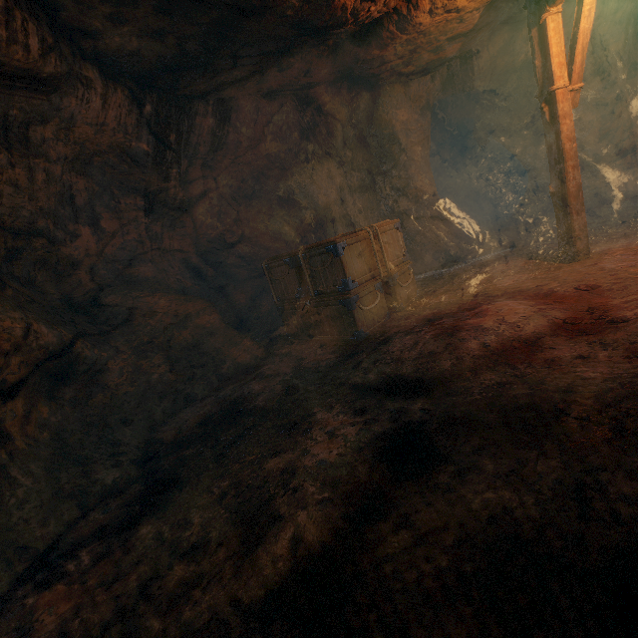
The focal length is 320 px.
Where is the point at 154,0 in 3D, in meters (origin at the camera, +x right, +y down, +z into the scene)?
(-2.01, -3.88, 3.89)

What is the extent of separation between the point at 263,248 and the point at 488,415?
23.9ft

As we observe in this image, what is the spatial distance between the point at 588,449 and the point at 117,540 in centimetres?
348

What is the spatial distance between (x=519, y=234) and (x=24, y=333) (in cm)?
1183

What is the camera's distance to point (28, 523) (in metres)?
2.79

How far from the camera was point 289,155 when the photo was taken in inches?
336

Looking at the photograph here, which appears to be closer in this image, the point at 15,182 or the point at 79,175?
the point at 15,182

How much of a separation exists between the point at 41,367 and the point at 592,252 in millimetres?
9028

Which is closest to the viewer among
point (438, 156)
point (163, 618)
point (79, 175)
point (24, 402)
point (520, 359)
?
point (163, 618)

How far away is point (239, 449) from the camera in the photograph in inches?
130

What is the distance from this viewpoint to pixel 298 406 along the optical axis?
12.9ft

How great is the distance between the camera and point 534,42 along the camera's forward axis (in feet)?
17.2

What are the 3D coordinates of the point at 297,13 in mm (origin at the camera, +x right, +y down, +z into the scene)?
(-271, -3861, 4031)

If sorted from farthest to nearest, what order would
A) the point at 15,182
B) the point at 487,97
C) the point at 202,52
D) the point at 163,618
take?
the point at 487,97 → the point at 202,52 → the point at 15,182 → the point at 163,618

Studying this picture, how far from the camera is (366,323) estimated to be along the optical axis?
554cm

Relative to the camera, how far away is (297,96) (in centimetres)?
761

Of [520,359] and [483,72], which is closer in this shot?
[520,359]

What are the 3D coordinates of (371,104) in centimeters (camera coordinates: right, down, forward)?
(140, -576, 855)

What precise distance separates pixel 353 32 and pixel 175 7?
3.14 meters

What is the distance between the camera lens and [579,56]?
484cm

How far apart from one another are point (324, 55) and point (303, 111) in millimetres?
1728

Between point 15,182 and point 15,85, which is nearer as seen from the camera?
point 15,85

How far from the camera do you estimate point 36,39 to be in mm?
3486
